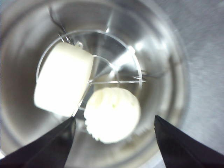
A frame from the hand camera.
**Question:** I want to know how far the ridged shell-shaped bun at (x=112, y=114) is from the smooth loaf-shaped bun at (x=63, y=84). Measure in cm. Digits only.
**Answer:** 5.0

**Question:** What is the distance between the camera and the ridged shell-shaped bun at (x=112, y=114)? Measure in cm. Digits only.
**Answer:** 13.7

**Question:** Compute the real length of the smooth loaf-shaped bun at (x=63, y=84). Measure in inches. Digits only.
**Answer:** 2.5

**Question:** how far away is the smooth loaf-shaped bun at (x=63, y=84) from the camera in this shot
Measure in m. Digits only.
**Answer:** 0.132

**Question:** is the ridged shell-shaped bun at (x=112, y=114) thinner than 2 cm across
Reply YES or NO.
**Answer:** NO.

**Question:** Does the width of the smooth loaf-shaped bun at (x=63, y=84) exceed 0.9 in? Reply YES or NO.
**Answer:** YES.

